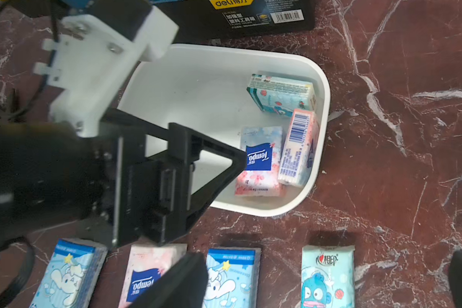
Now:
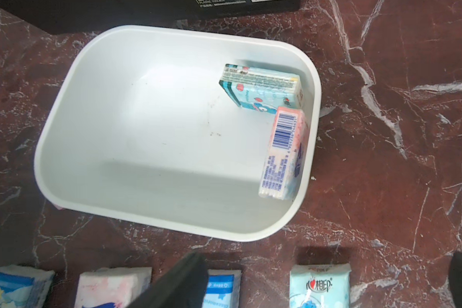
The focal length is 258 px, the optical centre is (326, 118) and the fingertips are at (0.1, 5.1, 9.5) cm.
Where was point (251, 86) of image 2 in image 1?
[272, 92]
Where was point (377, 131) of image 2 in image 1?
[381, 132]
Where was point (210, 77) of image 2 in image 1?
[239, 85]
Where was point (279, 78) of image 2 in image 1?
[296, 85]
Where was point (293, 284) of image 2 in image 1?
[304, 259]
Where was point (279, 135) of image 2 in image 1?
[295, 131]
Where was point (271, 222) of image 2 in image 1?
[286, 202]
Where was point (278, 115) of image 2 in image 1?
[294, 115]
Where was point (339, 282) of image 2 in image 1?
[344, 257]
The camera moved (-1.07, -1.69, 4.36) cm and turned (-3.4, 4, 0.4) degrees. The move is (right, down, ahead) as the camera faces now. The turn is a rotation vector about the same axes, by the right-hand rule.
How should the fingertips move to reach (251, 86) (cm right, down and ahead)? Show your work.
Same point in image 1: (272, 92)
Lens distortion: small
Without the rotation = (272, 92) rotated by (3.4, -4, -0.4) degrees = (252, 76)
Disparity in y = 76 − 86 = -10 px
Pixels from centre = 76 − 118 = -42 px
Depth = (focal length × move down − pixels from centre × move ahead) / disparity = (258 × (-1.69) − (-42) × 4.36) / (-10) = (-436.02 − (-183.12)) / (-10) = -252.9 / (-10) = 25.3 cm
Right of the camera ≈ -7.4 cm
Down from the camera ≈ -2.9 cm
From the fingertips = (right, down, depth) − fingertips = (-7.4, -2.9, 25.3) − (0.1, 5.1, 9.5) = (-7.5, -8.0, 15.8) cm
Would the fingertips close on that exact spot? no
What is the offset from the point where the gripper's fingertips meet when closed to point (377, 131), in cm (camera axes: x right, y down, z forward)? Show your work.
Same point in image 1: (381, 132)
Lens distortion: small
Without the rotation = (381, 132) rotated by (3.4, -4, -0.4) degrees = (362, 116)
Disparity in x = 362 − 377 = -15 px
Pixels from centre = 362 − 326 = 36 px
Depth = (focal length × move right − pixels from centre × move ahead) / disparity = (258 × (-1.07) − 36 × 4.36) / (-15) = (-276.06 − 156.96) / (-15) = -433.02 / (-15) = 28.9 cm
Right of the camera = (x − centre x) × depth / focal length = (377 − 326) × 28.9 / 258 = 5.7 cm
Down from the camera = (y − centre y) × depth / focal length = (131 − 118) × 28.9 / 258 = 1.5 cm
From the fingertips = (right, down, depth) − fingertips = (5.7, 1.5, 28.9) − (0.1, 5.1, 9.5) = (5.6, -3.6, 19.4) cm
Would the fingertips close on that exact spot? no
